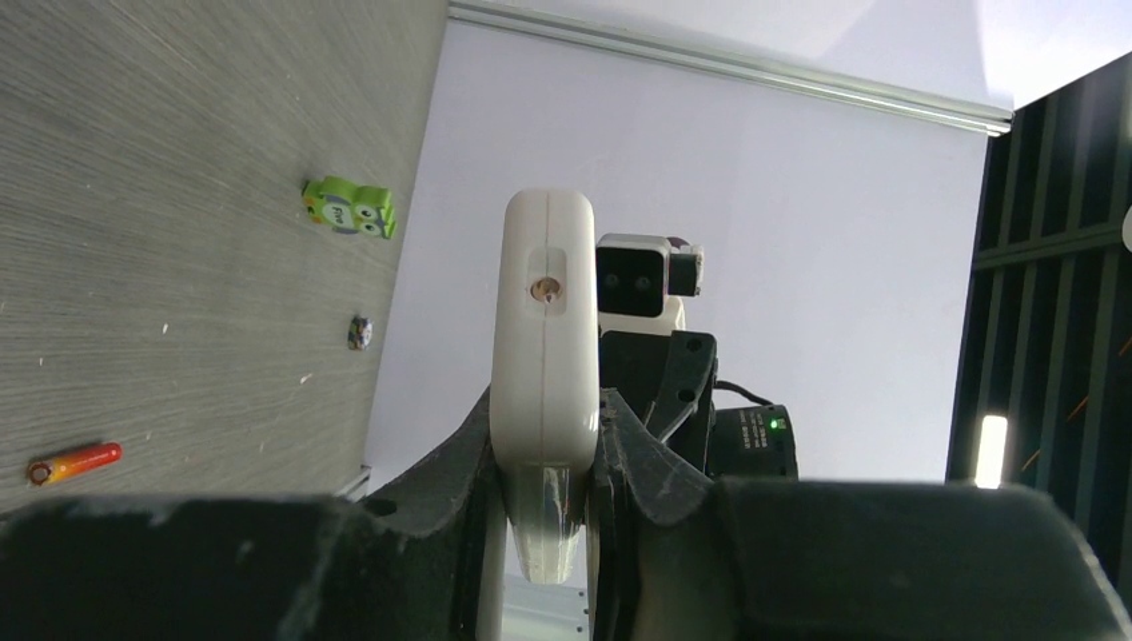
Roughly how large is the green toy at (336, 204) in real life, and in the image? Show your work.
Real size ≈ 7.4 cm
Edge pixels: (303, 196), (394, 218)
Apparent size = √((394 - 303)² + (218 - 196)²) = 94 px
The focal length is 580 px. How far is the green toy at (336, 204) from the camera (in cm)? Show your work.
Distance = focal length × real size / apparent size = 580 × 7.4 / 94 = 45.7 cm
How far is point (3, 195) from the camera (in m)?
0.214
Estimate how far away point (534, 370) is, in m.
0.093
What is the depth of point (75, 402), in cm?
26.6
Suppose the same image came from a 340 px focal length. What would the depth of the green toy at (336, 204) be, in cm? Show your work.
Distance = focal length × real size / apparent size = 340 × 7.4 / 94 = 26.8 cm
